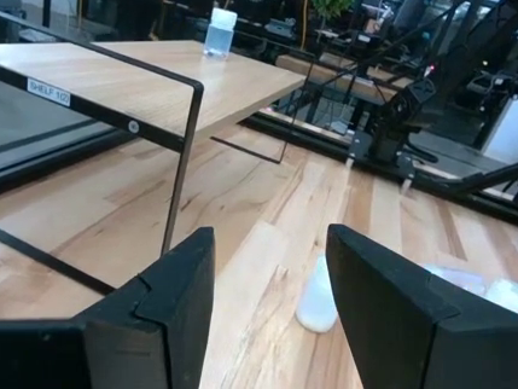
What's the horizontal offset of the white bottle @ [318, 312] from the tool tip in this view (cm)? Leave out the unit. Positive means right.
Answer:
5.8
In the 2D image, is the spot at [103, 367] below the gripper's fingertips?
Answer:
yes
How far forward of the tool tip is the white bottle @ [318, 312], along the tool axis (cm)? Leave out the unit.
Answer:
16.7
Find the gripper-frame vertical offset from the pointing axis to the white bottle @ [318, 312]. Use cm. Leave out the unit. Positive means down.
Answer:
16.0
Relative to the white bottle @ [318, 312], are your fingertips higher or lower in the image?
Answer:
higher
